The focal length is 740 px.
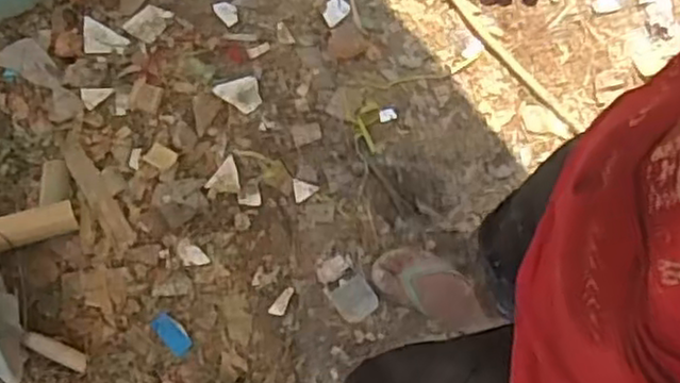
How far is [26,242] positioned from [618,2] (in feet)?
4.42

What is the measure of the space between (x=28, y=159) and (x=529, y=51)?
1.09 meters

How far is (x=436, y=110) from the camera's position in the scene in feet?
5.29

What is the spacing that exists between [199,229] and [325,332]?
0.32 m

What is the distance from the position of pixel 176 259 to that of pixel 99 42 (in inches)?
20.23

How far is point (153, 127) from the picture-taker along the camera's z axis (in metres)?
1.53

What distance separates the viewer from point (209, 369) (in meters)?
1.39

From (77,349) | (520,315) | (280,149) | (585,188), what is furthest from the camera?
(280,149)

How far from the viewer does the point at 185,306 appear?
143.2cm

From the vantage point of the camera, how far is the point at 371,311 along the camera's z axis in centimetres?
145.8

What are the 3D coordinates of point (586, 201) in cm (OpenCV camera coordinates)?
(14.9, 0.6, 46.1)

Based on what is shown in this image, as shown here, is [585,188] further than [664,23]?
No

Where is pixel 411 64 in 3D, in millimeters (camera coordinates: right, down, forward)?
(155, -279, 1629)

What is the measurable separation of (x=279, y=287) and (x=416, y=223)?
304 mm

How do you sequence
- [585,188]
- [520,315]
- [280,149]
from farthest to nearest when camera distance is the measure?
[280,149], [520,315], [585,188]

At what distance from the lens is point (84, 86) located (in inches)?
60.81

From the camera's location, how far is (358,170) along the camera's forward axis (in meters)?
1.54

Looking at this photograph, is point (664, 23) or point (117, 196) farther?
point (664, 23)

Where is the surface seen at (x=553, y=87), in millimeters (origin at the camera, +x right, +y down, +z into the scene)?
(458, -224, 1616)

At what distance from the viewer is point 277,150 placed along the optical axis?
1539 millimetres

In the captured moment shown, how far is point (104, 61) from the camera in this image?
156.6 cm

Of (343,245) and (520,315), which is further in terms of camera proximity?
(343,245)

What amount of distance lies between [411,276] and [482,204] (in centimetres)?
22.9
